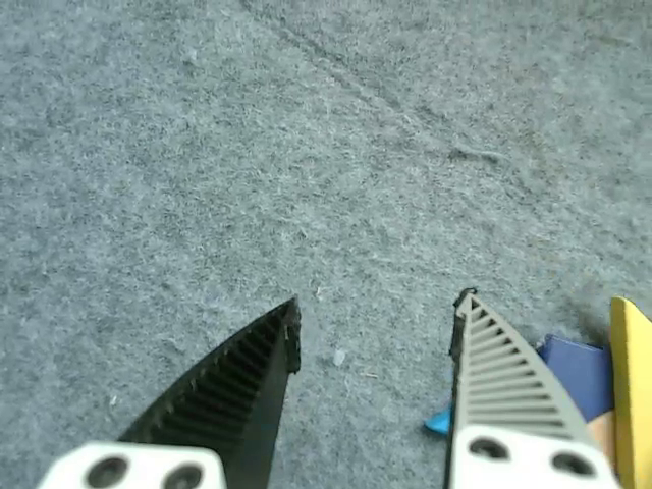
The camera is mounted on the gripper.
Q1. Is the spot at pixel 392,91 in excess of 25 cm from the lens?
A1. No.

Q2. What's the depth to the spot at pixel 320,194, in centimeters?
A2. About 18.1 cm.

Q3. Compute the norm of the vector from the spot at pixel 644,222 to the spot at pixel 320,194. In centimeters, please.
A3. About 13.2 cm.

